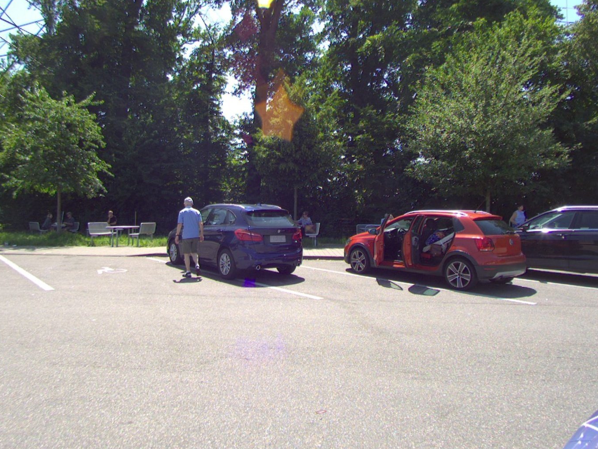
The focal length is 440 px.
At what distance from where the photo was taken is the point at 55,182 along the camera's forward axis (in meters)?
17.4

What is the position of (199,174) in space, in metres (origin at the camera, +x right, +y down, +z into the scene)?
(-6.37, -3.10, 27.47)

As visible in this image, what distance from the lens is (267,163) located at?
727 inches

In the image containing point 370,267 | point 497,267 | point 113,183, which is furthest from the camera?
point 113,183

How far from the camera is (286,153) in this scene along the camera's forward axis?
59.1ft

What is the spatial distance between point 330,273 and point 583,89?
19769 mm

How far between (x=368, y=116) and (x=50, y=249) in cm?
1825

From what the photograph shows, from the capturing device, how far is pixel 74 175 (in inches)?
696

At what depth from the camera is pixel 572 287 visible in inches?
357

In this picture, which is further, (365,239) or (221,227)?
(365,239)

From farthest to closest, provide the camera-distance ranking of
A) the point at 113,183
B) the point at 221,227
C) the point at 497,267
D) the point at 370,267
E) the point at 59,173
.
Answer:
the point at 113,183, the point at 59,173, the point at 370,267, the point at 221,227, the point at 497,267

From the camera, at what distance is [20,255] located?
40.7 feet

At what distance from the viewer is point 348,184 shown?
25.4 meters

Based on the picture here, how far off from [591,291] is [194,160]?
23.2 metres

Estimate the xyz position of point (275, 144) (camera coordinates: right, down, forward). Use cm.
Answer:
(-103, -326, 1856)

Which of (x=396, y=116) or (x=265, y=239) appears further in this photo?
(x=396, y=116)

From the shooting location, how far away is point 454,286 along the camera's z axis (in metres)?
8.95

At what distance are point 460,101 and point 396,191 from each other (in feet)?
26.5

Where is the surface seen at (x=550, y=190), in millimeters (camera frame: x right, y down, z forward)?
(11282, -1521, 21330)

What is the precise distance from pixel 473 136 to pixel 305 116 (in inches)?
251

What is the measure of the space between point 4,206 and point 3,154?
4899mm

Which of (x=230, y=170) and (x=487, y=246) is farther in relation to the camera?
(x=230, y=170)

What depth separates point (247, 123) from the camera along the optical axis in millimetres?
28976
